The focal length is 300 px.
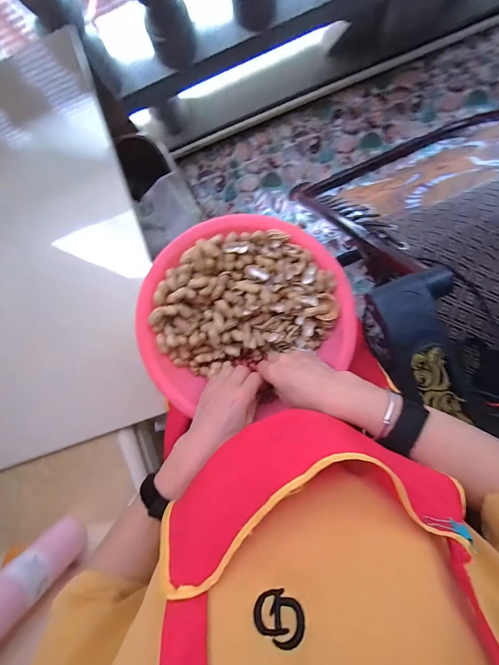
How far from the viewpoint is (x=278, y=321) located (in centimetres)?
39.5

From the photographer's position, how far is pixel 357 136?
0.868 metres

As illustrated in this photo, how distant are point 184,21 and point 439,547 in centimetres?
95.3

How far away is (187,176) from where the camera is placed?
91.8 centimetres

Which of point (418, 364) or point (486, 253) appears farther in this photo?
point (486, 253)

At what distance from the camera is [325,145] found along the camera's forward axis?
873mm

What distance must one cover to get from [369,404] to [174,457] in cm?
22.1

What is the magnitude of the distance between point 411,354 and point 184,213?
56.8 cm

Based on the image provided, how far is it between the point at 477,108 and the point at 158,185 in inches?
34.84

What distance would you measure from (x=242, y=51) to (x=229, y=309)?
0.764 m

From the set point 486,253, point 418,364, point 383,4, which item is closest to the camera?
point 418,364

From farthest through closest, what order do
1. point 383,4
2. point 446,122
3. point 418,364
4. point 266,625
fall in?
point 446,122
point 383,4
point 418,364
point 266,625

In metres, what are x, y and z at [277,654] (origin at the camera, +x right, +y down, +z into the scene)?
(0.014, 0.158, 0.145)

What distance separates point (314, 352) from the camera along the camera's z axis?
41.0 cm

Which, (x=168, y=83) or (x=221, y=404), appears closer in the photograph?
(x=221, y=404)

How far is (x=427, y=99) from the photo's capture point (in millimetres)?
838

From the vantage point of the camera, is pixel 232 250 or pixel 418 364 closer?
pixel 418 364

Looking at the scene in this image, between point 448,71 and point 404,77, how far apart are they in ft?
0.370

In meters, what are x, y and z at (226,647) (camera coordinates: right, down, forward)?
(-0.012, 0.161, 0.152)

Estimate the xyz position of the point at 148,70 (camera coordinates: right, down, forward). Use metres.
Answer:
(-0.237, -0.615, 0.697)

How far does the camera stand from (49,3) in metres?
0.534

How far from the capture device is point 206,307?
15.57 inches

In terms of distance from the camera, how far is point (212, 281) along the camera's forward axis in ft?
1.211
